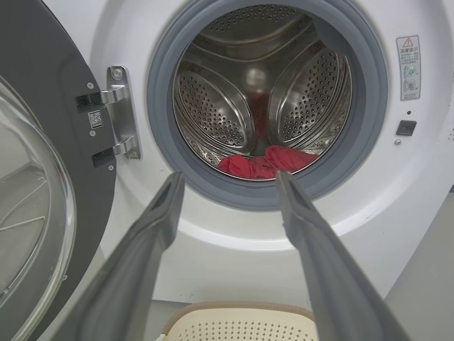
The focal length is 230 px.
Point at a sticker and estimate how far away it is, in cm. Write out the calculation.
Location: (408, 43)
Endpoints: (407, 36), (412, 99)
Span in pixels = √((412 - 407)² + (99 - 36)²) = 63 px
Real span ≈ 8.1 cm
Distance = focal length · real span / span in pixels = 230 · 8.1 / 63 = 29.6 cm
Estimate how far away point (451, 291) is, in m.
0.607
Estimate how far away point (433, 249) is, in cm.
74.1
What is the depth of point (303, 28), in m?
0.609
